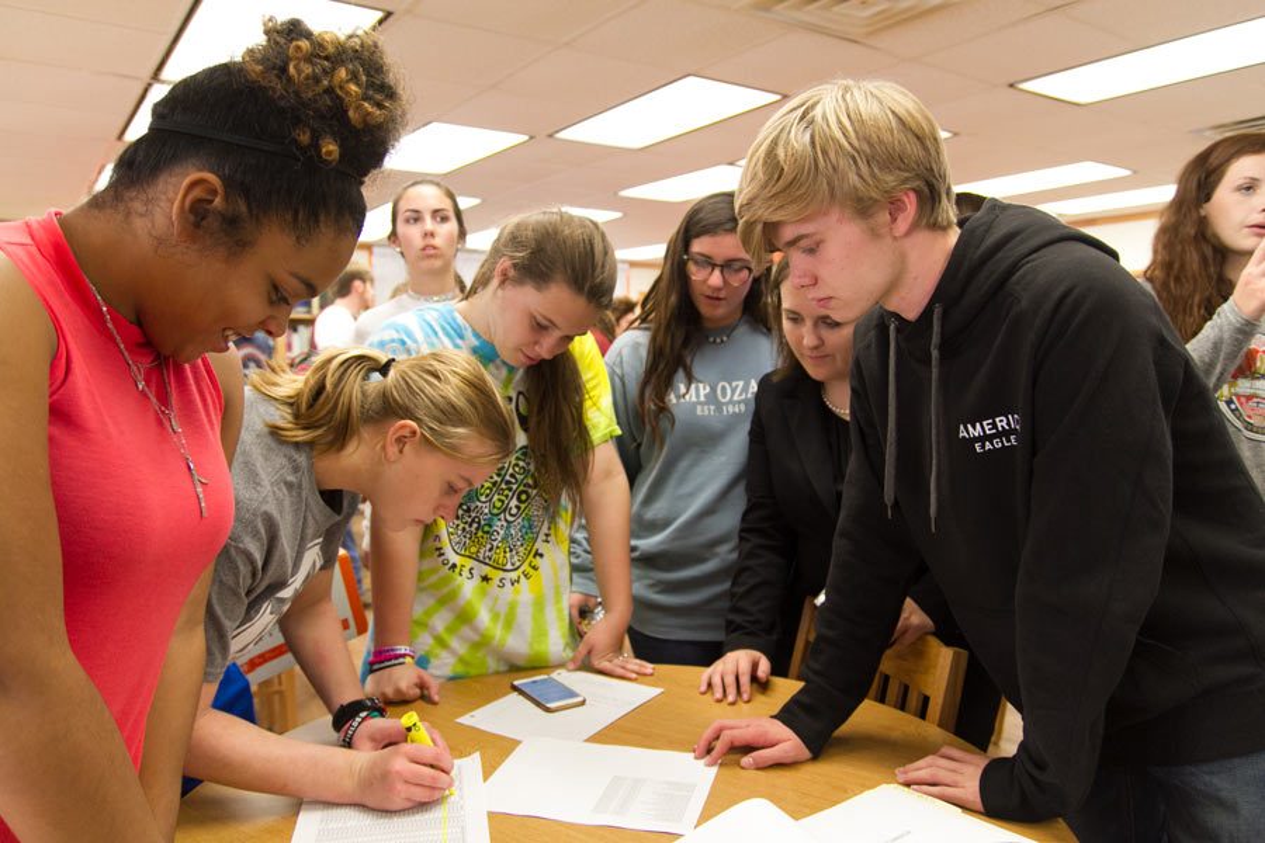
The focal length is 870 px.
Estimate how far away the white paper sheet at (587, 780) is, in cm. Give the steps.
Opposite edges: (491, 774), (707, 797)
True size: about 29.2 cm
Apparent size = sqrt((707 - 491)^2 + (797 - 774)^2) = 217 px
Distance = focal length * true size / apparent size = 870 * 29.2 / 217 = 117.1 cm
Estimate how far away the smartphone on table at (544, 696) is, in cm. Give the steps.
Opposite edges: (511, 684), (585, 701)
True size: about 12.9 cm
Apparent size = sqrt((585 - 511)^2 + (701 - 684)^2) = 76 px
Distance = focal length * true size / apparent size = 870 * 12.9 / 76 = 147.7 cm
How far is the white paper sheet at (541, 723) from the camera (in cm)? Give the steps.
Opposite edges: (457, 722), (661, 689)
True size: about 33.7 cm
Apparent size = sqrt((661 - 457)^2 + (722 - 689)^2) = 207 px
Distance = focal length * true size / apparent size = 870 * 33.7 / 207 = 141.6 cm
